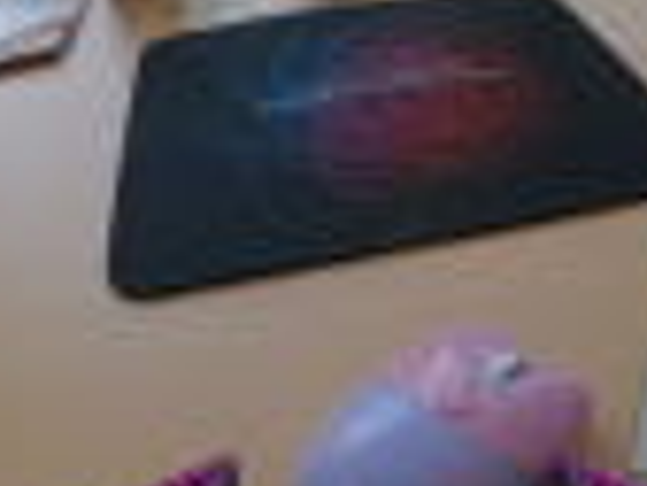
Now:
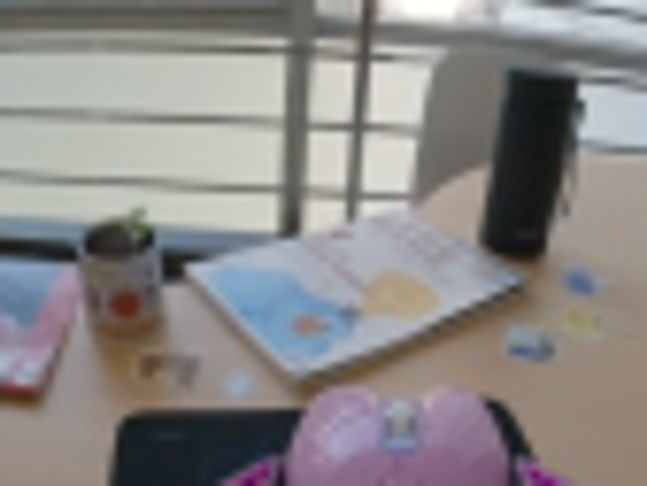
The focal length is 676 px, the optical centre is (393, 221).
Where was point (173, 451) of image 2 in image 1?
[199, 55]
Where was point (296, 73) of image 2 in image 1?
out of view
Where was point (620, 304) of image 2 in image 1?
out of view
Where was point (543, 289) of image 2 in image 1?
out of view
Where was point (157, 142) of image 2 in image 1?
out of view
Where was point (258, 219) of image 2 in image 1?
out of view
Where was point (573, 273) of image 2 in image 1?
out of view
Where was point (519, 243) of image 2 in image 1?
out of view
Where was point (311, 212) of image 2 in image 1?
out of view
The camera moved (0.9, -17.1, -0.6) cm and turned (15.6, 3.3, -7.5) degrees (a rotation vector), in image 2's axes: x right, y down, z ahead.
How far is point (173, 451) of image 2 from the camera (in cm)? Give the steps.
Match in image 1: (199, 55)
Lens distortion: too large to triangulate
Depth ≈ 43.8 cm
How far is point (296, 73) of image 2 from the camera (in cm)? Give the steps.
Match in image 1: out of view, so can't triangulate
Depth ≈ 183.5 cm
